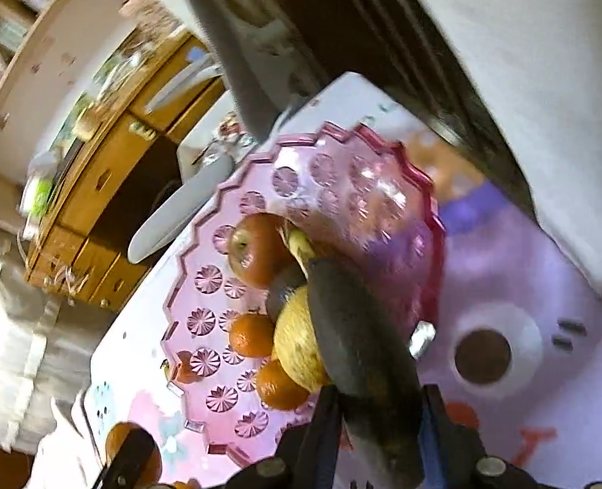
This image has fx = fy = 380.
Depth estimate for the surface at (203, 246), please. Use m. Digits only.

0.376

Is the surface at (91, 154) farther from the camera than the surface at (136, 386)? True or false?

true

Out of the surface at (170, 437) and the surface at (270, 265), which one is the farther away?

surface at (170, 437)

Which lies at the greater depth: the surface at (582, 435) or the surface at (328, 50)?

surface at (328, 50)

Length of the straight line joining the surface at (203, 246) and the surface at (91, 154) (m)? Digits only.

0.962

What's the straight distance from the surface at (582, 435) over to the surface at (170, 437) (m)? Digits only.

0.425

